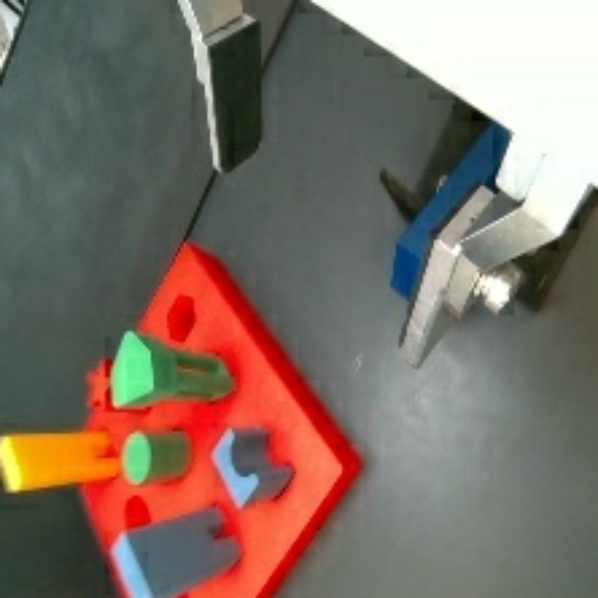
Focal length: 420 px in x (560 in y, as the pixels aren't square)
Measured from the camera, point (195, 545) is 31 centimeters away.
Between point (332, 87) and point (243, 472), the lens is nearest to point (243, 472).
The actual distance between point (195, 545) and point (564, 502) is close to 27 centimeters.
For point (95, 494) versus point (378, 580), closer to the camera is point (378, 580).
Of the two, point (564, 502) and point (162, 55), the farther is point (162, 55).
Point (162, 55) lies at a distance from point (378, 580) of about 43 centimeters.
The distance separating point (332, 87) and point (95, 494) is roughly 40 centimeters.
